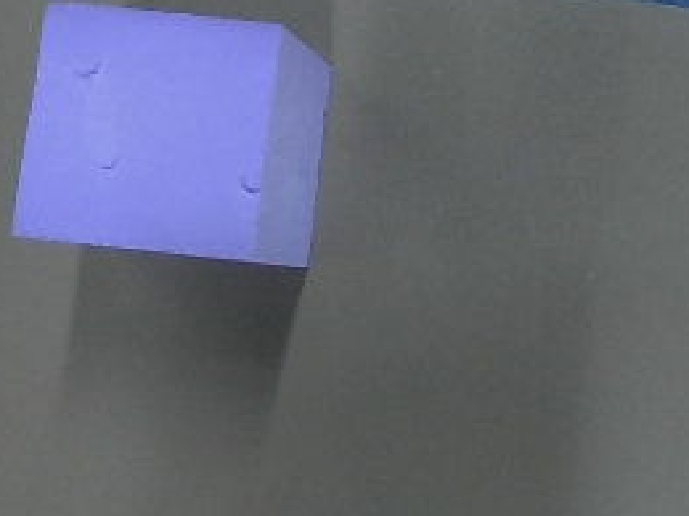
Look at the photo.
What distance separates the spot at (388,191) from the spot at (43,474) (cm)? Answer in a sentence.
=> I get 13.0 cm.
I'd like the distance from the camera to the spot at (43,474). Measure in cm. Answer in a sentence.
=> That's 38.1 cm.
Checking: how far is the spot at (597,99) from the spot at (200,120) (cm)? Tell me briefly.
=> 11.7 cm or so.
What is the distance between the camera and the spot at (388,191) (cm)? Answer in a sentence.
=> It's 36.3 cm away.
